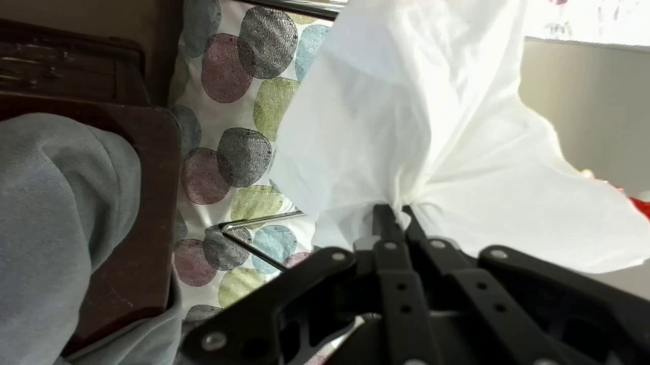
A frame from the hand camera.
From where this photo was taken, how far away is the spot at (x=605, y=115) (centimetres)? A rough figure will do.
51
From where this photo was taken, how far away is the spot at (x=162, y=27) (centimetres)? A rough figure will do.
104
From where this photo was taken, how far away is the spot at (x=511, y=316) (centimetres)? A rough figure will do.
9
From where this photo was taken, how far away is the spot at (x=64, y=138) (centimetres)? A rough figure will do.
29
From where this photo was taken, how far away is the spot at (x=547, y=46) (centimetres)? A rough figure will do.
50
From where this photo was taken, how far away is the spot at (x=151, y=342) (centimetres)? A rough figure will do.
48
